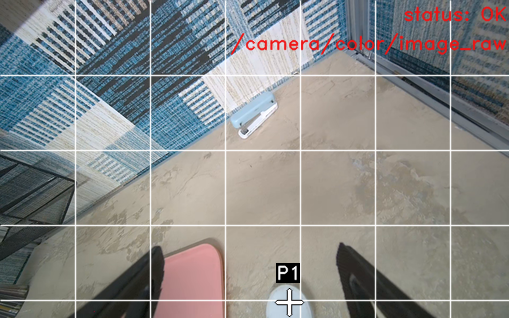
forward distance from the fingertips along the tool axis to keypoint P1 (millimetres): 54
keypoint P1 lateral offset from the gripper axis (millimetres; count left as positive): -44
